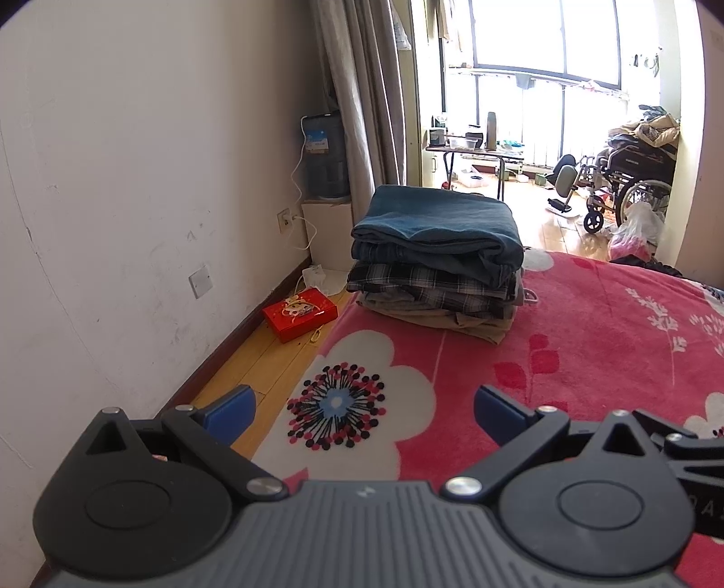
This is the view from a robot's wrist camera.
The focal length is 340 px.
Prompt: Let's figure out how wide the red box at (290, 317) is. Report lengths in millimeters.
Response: Probably around 265 millimeters.

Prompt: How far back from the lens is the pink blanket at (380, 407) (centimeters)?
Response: 42.4 centimeters, roughly.

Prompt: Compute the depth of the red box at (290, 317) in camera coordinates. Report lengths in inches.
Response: I'd estimate 50.7 inches.

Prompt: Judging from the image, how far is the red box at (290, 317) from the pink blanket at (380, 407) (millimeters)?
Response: Roughly 921 millimeters in a straight line.

